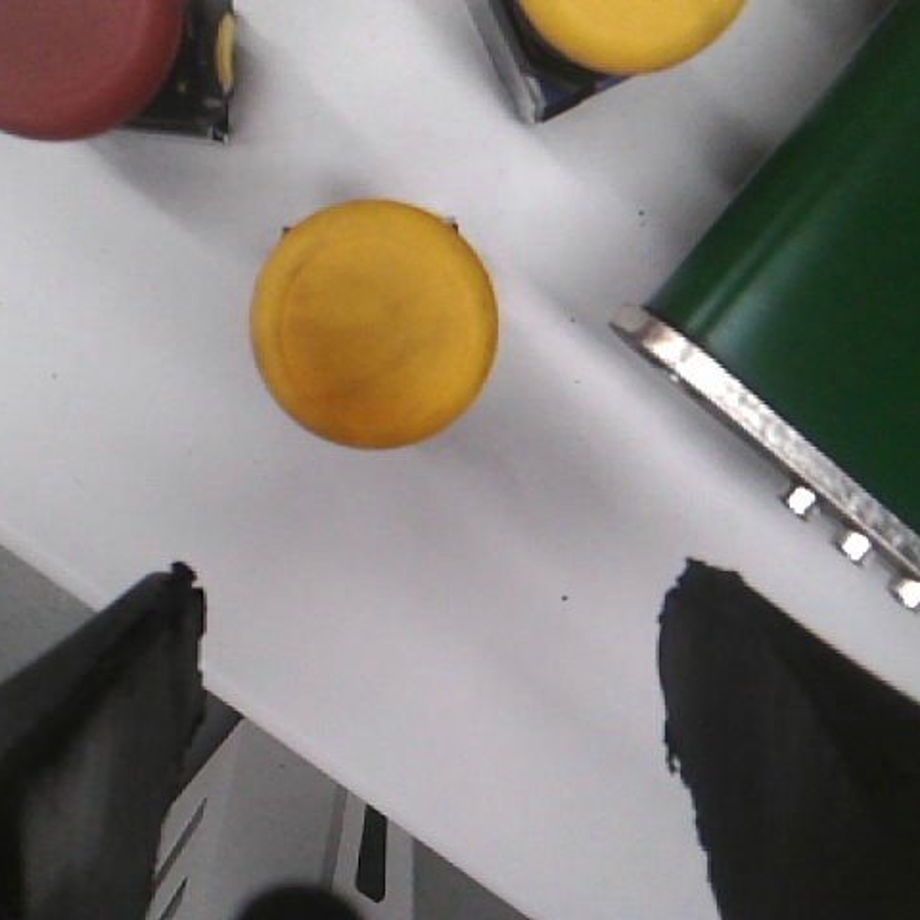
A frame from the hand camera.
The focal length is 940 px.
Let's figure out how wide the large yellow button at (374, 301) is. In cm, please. 3.8 cm
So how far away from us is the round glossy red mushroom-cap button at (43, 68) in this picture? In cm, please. 13.2 cm
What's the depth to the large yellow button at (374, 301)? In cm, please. 14.2 cm
